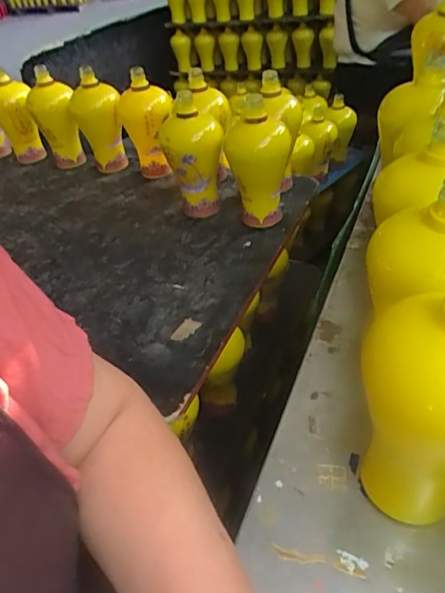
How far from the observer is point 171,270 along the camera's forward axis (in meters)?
0.766

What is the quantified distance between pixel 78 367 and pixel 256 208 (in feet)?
1.807

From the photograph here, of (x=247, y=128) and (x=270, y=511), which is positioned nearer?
(x=270, y=511)

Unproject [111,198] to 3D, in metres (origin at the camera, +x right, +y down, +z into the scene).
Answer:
(-0.222, -0.195, 0.949)

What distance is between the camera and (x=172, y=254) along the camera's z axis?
0.798 metres

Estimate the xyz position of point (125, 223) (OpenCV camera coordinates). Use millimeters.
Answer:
(-179, -135, 877)

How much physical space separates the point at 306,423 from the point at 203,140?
49.7cm

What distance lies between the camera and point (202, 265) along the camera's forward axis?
0.768 m

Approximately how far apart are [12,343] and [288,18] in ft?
4.886

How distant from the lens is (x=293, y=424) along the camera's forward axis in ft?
1.441

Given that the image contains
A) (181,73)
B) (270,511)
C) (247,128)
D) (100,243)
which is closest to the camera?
(270,511)

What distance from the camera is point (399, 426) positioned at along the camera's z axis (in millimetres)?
301

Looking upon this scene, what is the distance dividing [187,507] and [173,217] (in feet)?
2.160

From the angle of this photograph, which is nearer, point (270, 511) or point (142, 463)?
point (142, 463)

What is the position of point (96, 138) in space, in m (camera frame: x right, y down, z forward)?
(-0.252, -0.317, 0.955)

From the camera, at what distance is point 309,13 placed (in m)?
1.329

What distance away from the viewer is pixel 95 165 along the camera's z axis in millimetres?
1037

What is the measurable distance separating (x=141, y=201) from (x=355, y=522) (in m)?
0.712

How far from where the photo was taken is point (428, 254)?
36.3cm

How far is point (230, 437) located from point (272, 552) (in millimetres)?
516

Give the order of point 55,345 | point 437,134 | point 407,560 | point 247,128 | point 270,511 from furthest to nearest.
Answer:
point 247,128 → point 437,134 → point 270,511 → point 407,560 → point 55,345

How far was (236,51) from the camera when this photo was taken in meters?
1.663

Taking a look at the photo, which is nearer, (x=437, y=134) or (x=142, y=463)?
(x=142, y=463)
